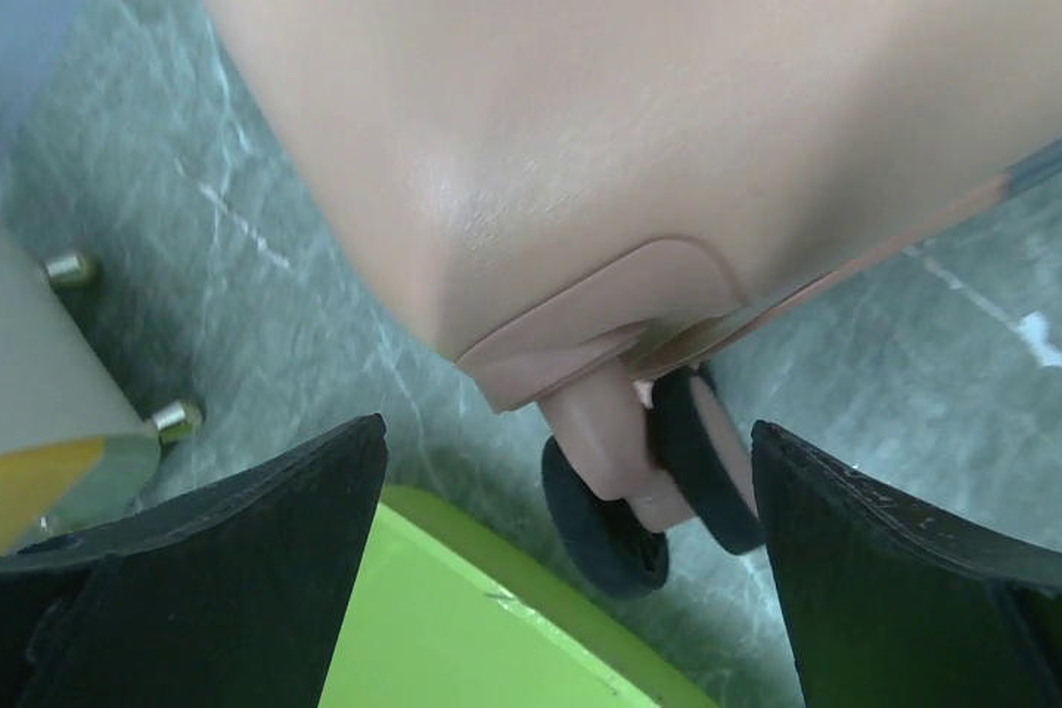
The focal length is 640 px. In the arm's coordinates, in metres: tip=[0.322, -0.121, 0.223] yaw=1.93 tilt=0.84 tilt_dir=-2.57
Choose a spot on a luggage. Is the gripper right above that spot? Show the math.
Luggage: at (608, 173)
Where the gripper would land: (572, 427)
Gap right in the picture ≈ 0.012 m
Gap up in the picture ≈ 0.057 m
Picture right, in the arm's axes = (cos(yaw), sin(yaw)) = (cos(1.93), sin(1.93)) = (-0.352, 0.936)
Picture up, in the arm's axes = (-sin(yaw), cos(yaw)) = (-0.936, -0.352)
Move = gap right × picture right + gap up × picture up = 0.012 × (-0.352, 0.936) + 0.057 × (-0.936, -0.352) = (-0.058, -0.009) m
New position = tip + move = (0.322, -0.121) + (-0.058, -0.009) = (0.264, -0.130) m
Length of the move = √((-0.058)² + (-0.009)²) = 0.059 m
Lined up (within 0.02 m)? 0.059 ≥ 0.02, so no
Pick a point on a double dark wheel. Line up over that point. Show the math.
Double dark wheel: at (621, 556)
Where the gripper would land: (572, 427)
Gap right in the picture ≈ 0.009 m
Gap up in the picture ≈ -0.038 m
Picture right, in the arm's axes = (cos(yaw), sin(yaw)) = (cos(1.93), sin(1.93)) = (-0.352, 0.936)
Picture up, in the arm's axes = (-sin(yaw), cos(yaw)) = (-0.936, -0.352)
Move = gap right × picture right + gap up × picture up = 0.009 × (-0.352, 0.936) + (-0.038) × (-0.936, -0.352) = (0.032, 0.022) m
New position = tip + move = (0.322, -0.121) + (0.032, 0.022) = (0.354, -0.099) m
Length of the move = √(0.032² + 0.022²) = 0.039 m
Lined up to begin with (within 0.02 m)? 0.039 ≥ 0.02, so no
